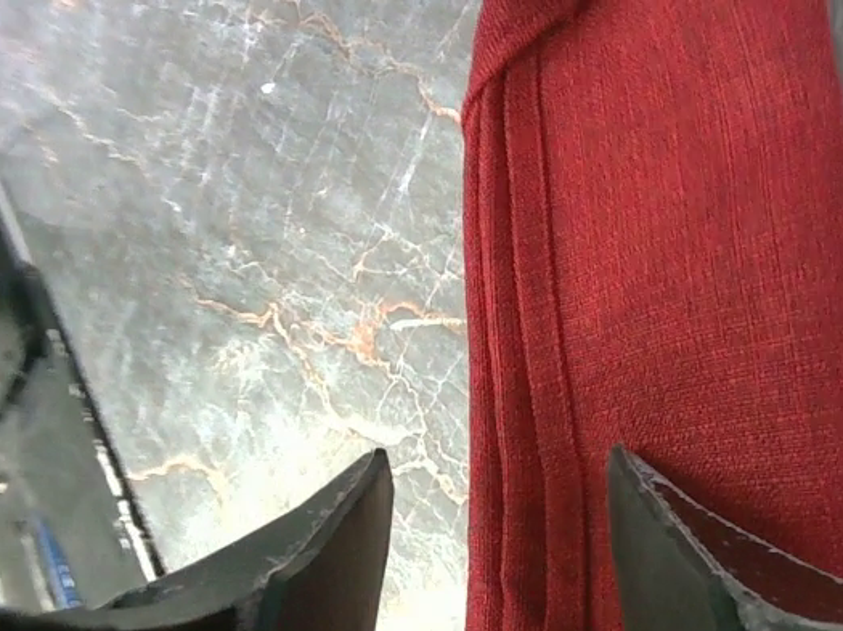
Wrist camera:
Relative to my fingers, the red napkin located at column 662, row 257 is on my right.
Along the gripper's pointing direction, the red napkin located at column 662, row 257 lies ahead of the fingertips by 1.4in.
